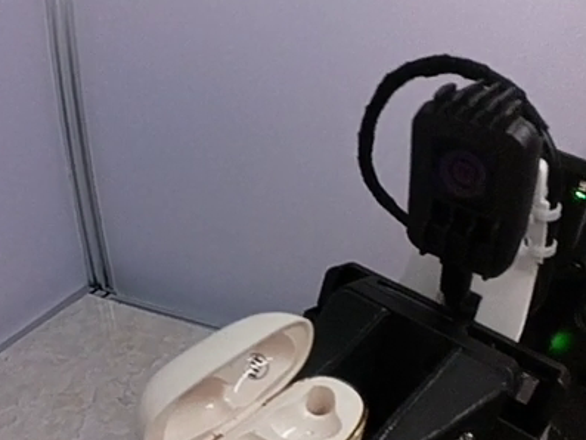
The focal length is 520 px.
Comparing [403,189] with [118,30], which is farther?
[118,30]

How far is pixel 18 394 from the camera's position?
573mm

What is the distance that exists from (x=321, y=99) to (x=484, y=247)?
50.5 centimetres

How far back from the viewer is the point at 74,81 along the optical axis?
2.490ft

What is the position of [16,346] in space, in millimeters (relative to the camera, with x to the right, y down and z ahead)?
(-400, 182, 670)

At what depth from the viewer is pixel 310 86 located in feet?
2.045

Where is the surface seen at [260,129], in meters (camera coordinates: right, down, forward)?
(-0.041, -0.118, 0.671)

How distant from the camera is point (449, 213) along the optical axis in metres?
0.148

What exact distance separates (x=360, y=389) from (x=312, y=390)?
0.147ft

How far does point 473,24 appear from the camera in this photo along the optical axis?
0.521 metres

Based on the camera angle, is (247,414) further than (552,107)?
No

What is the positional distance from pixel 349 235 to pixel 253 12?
30.9 cm

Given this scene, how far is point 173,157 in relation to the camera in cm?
74.4

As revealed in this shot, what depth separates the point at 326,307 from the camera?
16.8 cm

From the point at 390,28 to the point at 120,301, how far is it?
595 mm

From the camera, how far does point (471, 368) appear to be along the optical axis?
14.3 centimetres

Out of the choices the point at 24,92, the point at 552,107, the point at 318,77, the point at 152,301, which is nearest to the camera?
the point at 552,107
